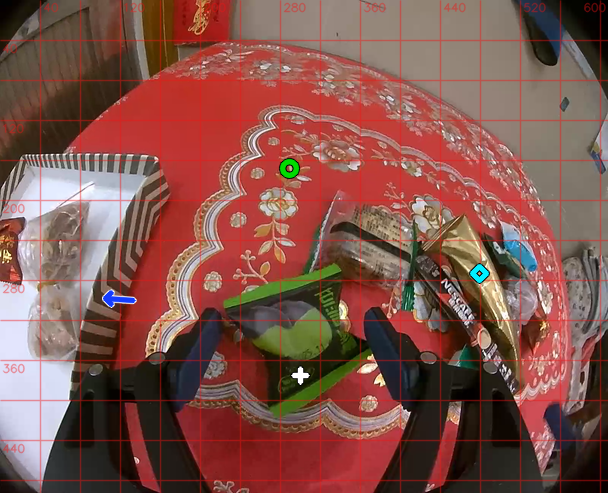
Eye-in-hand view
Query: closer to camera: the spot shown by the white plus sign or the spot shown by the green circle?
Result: spot shown by the white plus sign
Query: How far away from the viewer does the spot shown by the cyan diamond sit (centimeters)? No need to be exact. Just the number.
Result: 12
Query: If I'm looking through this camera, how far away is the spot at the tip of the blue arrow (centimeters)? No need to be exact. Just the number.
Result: 9
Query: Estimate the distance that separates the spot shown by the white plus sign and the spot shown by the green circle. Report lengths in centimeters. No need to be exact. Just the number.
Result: 15
